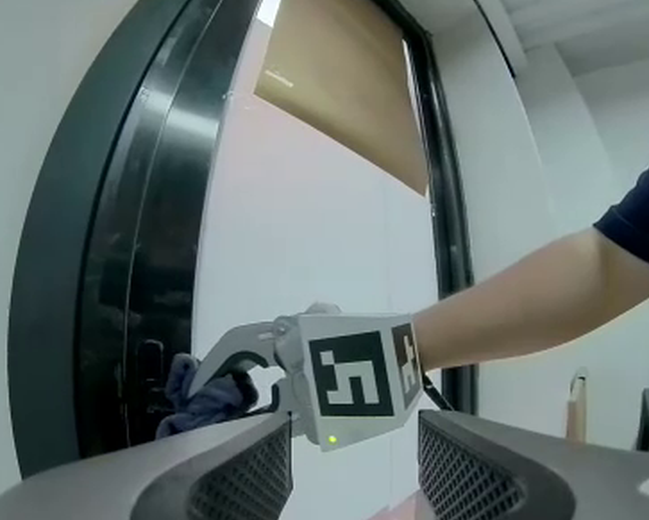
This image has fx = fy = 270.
From the viewpoint of this photo, the spot at pixel (x=242, y=147) is 42 centimeters away.
The spot at pixel (x=431, y=179) sits deeper in the scene than the spot at pixel (x=376, y=209), by 25 centimeters.
In the comparison between the spot at pixel (x=356, y=372) and the spot at pixel (x=353, y=242), the closer to the camera is the spot at pixel (x=356, y=372).
Seen from the camera, the spot at pixel (x=349, y=147) lies at a depth of 61 centimeters.
The direct distance between the spot at pixel (x=376, y=209) and the spot at pixel (x=349, y=147) works out to 16 centimeters.
The distance between the lens and the spot at pixel (x=333, y=109) is 57 centimeters.
